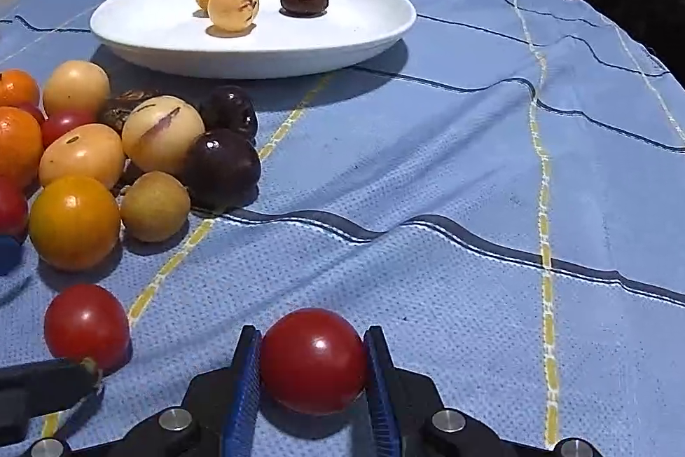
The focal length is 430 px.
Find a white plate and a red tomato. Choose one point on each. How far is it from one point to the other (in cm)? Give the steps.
White plate: pixel (153, 22), depth ≈ 32.6 cm
Red tomato: pixel (312, 355), depth ≈ 10.7 cm
Difference across the image ≈ 25.4 cm
Depth difference = 32.6 − 10.7 = 21.9 cm
Straight-line distance = √(difference across the image² + depth difference²) = √(25.4² + 21.9²) = 33.5 cm
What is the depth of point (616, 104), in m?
0.29
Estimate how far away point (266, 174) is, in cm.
20.5
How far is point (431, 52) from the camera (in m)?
0.33
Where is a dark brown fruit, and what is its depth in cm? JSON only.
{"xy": [297, 1], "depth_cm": 33.4}
